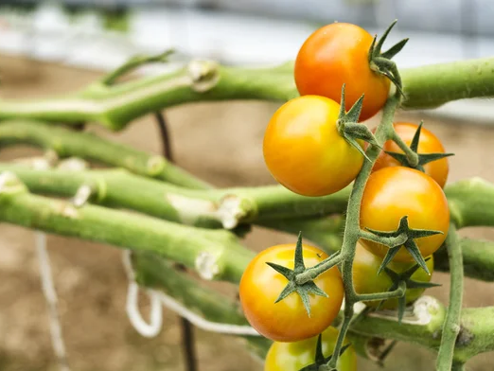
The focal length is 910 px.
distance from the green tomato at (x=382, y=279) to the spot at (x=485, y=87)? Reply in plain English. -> The 3D distance between the green tomato at (x=382, y=279) and the spot at (x=485, y=87) comes to 7.7 centimetres.
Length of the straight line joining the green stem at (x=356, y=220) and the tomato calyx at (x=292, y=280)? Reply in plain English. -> The distance from the green stem at (x=356, y=220) to the tomato calyx at (x=292, y=280) is 2.6 centimetres.
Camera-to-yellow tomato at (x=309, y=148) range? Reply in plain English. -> The yellow tomato at (x=309, y=148) lies at roughly 27.3 centimetres from the camera.
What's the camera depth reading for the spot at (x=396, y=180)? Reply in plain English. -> From the look of it, the spot at (x=396, y=180) is 28.2 centimetres from the camera.
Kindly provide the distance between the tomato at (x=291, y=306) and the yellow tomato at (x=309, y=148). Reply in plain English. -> Between the tomato at (x=291, y=306) and the yellow tomato at (x=309, y=148), the distance is 4.9 centimetres.
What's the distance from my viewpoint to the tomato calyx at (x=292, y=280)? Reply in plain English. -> The picture puts the tomato calyx at (x=292, y=280) at a depth of 26.9 centimetres.
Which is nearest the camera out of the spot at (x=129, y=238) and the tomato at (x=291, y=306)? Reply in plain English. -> Between the spot at (x=129, y=238) and the tomato at (x=291, y=306), the lens is nearest to the tomato at (x=291, y=306).
